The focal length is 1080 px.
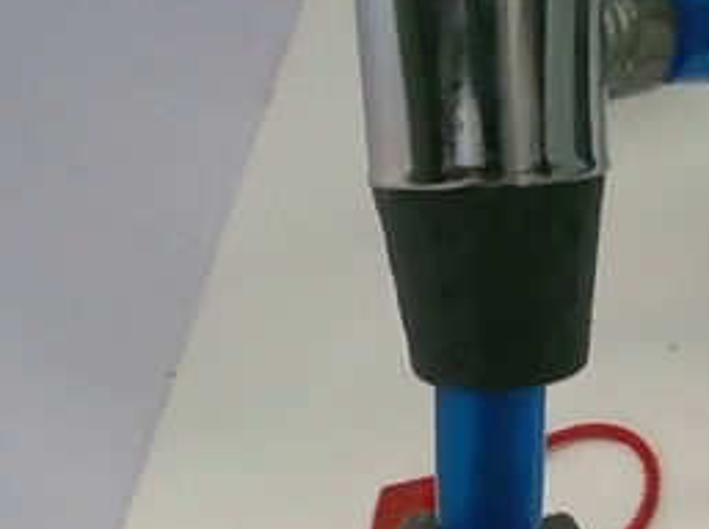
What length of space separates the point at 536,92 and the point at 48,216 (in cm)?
62.3

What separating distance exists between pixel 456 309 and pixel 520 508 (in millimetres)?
25

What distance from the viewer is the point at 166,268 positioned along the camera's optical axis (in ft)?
2.409

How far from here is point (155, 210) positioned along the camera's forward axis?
0.739 m

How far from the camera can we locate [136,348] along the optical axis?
2.329ft

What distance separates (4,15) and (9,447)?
260mm

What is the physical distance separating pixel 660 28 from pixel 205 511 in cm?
53.0

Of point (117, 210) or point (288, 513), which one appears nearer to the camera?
point (288, 513)

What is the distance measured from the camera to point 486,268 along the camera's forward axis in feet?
0.347

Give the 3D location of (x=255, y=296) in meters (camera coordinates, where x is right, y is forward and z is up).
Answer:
(-0.060, 0.685, -0.021)

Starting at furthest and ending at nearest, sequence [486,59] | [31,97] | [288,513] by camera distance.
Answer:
[31,97] > [288,513] > [486,59]

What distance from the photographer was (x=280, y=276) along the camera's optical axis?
26.46 inches

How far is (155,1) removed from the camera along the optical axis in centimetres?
77.1

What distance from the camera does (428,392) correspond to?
50.7cm

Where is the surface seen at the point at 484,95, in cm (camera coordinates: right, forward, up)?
(1.2, 10.0, 1.5)

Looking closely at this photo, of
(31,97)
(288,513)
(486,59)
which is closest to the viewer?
(486,59)

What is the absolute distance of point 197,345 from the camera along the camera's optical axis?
2.341 feet

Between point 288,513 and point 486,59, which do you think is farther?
point 288,513

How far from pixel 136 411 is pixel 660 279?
0.388m

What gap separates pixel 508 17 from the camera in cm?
9.9

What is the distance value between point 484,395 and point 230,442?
0.528 metres

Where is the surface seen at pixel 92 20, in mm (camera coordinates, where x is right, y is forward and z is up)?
(-163, 738, 152)
